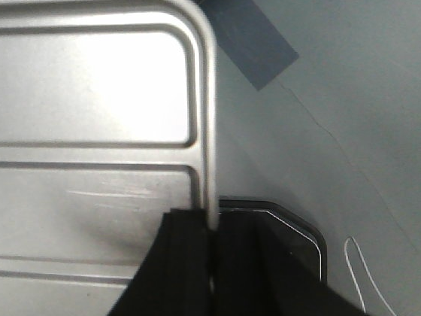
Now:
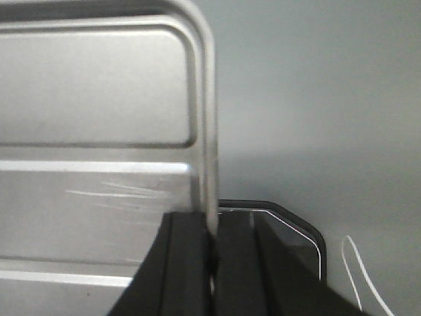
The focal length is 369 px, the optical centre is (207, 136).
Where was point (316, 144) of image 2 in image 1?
[316, 144]
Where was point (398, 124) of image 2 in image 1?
[397, 124]
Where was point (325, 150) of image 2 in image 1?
[325, 150]
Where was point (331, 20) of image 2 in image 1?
[332, 21]
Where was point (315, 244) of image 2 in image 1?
[315, 244]
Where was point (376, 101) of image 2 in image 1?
[376, 101]
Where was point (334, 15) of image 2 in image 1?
[335, 16]
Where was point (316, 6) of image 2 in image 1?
[317, 7]
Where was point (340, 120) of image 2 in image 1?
[341, 120]
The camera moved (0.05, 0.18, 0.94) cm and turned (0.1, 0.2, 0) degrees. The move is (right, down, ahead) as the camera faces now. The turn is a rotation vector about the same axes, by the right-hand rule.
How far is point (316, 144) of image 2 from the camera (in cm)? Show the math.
Same point in image 1: (316, 144)
Lens distortion: small
Corrected for the turn = (316, 144) rotated by (-0.1, -0.2, 0) degrees = (315, 145)
Parallax in x = 315 - 316 = -1 px, too small to triangulate
Estimated depth ≈ 91.4 cm
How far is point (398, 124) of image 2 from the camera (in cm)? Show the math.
Same point in image 1: (397, 124)
Lens distortion: small
Corrected for the turn = (397, 124) rotated by (-0.1, -0.2, 0) degrees = (395, 125)
Parallax in x = 395 - 398 = -3 px, too small to triangulate
Estimated depth ≈ 91.7 cm
